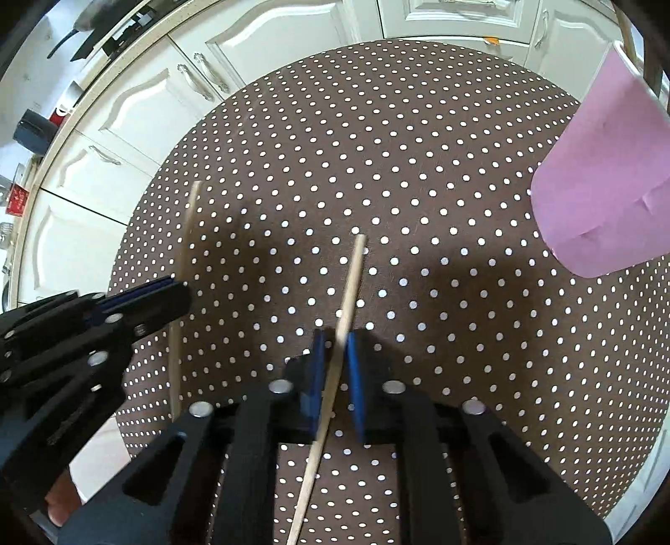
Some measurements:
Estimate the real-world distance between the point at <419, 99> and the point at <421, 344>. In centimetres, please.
roughly 15.3 centimetres
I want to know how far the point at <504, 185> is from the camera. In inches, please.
Roughly 4.6 inches.
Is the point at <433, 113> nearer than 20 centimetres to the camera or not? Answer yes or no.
Yes
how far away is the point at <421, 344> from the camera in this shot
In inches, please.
Its depth is about 4.5 inches.
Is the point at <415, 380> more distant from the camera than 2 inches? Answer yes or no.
Yes
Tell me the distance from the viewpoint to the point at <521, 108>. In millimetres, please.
It's 120 millimetres away.
